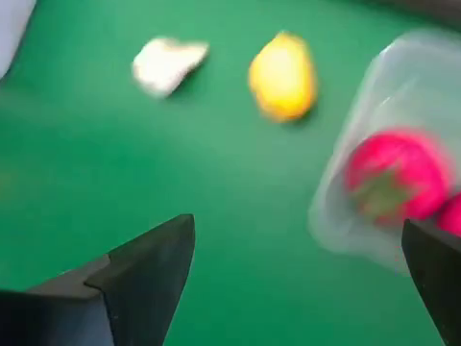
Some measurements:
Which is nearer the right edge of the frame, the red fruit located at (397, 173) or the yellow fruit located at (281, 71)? The red fruit
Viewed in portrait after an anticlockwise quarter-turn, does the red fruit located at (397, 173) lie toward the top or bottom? Top
